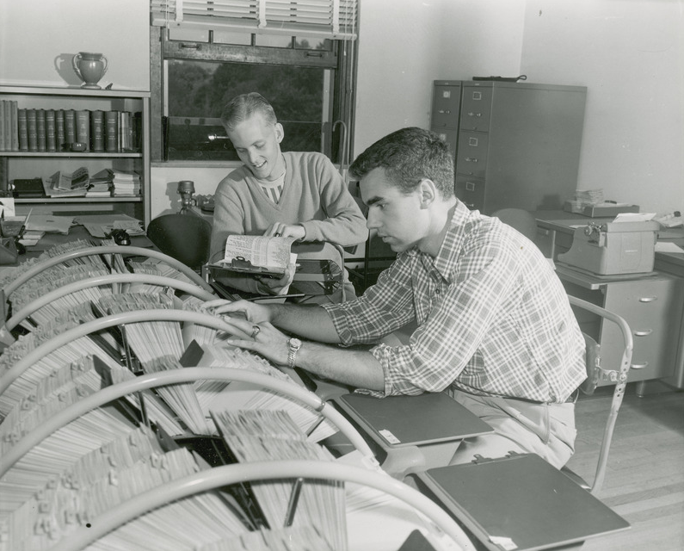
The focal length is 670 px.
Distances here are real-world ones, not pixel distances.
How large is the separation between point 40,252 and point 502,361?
2400 mm

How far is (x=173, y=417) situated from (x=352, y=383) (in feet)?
1.96

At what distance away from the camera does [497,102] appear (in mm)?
4753

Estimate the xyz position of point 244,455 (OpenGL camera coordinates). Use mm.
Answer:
(-110, -203, -758)

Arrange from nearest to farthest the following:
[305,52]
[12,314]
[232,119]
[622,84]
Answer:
1. [12,314]
2. [232,119]
3. [622,84]
4. [305,52]

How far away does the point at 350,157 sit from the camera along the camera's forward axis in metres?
5.44

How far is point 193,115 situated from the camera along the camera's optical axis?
203 inches

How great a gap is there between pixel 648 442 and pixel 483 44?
3.63 m

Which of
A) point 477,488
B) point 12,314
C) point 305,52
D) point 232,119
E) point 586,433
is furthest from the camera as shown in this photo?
point 305,52

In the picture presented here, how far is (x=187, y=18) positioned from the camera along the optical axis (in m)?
4.88

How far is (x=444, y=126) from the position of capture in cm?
538

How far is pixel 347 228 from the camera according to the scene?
283 cm

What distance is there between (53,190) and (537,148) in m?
3.40

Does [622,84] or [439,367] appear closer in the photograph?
[439,367]

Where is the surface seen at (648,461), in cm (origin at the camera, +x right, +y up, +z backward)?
(134, -81, -294)

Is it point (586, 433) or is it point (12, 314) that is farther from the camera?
point (586, 433)

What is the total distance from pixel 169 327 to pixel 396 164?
2.40ft

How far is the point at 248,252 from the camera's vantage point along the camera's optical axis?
2.16 meters

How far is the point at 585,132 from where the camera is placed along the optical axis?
484 cm

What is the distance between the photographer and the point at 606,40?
4483 millimetres

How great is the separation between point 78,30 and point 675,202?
4.08 meters

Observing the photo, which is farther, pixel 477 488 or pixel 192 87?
pixel 192 87

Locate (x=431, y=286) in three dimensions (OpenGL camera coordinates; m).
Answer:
(0.25, -0.03, -1.87)
